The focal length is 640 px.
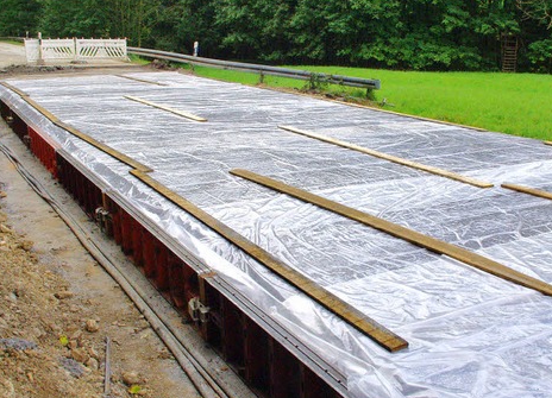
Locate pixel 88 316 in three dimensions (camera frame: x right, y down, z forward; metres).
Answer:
(-1.83, 1.15, 6.36)

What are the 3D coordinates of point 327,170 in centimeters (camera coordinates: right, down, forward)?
(66, -36, 804)

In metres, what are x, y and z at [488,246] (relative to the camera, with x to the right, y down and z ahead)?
(1.80, 0.40, 5.33)

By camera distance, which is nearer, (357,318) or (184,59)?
(357,318)

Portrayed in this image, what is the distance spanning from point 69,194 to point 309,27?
96.1 ft

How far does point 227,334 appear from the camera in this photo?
5.39 meters

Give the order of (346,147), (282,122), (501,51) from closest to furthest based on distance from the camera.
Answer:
(346,147), (282,122), (501,51)

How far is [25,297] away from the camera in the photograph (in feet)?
19.8

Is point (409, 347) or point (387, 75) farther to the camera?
point (387, 75)

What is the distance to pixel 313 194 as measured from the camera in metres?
6.91

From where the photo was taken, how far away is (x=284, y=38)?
39493 mm

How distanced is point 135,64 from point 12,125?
1333 centimetres

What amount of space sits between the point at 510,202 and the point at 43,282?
5013 millimetres

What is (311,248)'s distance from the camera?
5.39 meters

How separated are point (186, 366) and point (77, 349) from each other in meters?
0.90

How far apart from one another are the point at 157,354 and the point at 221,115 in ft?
25.0

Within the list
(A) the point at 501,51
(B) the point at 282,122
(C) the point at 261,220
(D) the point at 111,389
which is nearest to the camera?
(D) the point at 111,389

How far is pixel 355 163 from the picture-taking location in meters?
8.43

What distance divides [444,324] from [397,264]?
1021mm

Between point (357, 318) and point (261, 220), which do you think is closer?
point (357, 318)

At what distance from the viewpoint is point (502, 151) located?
9.04 metres

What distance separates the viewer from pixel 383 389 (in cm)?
336

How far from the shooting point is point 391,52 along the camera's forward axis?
34802 millimetres
